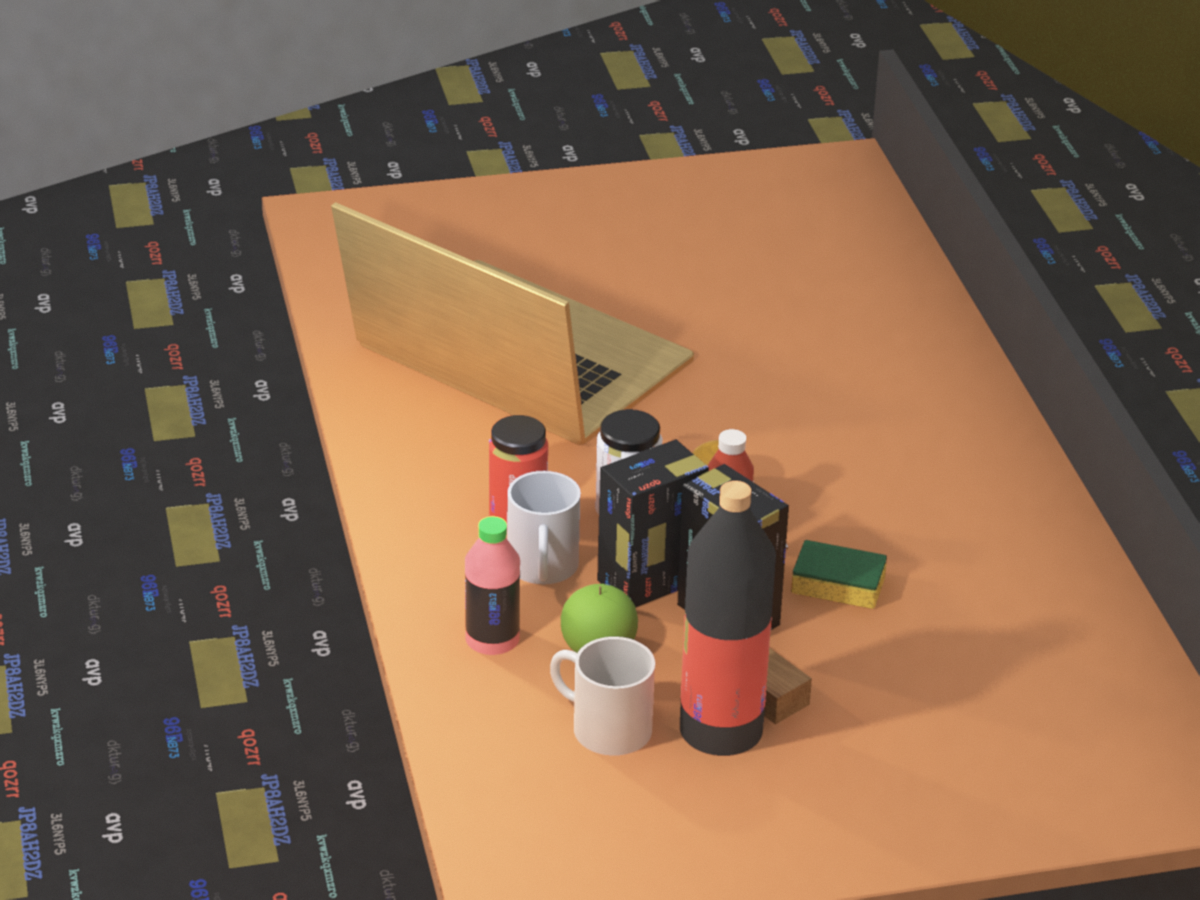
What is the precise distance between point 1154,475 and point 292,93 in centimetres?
297.5

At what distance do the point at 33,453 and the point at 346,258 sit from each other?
5.018 ft

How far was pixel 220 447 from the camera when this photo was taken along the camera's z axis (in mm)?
4899

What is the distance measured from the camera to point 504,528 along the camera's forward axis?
3062mm

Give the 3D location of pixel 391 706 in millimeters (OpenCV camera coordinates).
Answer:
(-221, 272, 3076)

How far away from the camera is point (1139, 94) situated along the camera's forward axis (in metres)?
5.811

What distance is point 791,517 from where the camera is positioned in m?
3.343

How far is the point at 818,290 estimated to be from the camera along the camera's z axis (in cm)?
373.7

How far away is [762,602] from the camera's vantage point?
290.6cm

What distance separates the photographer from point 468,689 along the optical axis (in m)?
3.086

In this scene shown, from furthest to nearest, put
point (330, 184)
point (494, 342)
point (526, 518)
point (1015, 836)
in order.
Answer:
point (330, 184), point (494, 342), point (526, 518), point (1015, 836)

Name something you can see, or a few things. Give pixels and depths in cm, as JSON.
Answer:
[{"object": "mug", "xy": [545, 526], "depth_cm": 318.0}]

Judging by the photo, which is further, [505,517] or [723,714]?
[505,517]

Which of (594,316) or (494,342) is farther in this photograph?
(594,316)

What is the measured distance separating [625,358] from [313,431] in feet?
4.793

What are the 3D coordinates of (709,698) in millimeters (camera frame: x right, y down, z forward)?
(112, 254, 2967)

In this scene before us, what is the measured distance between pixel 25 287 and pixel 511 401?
6.734ft

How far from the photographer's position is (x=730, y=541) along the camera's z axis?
286.7 cm
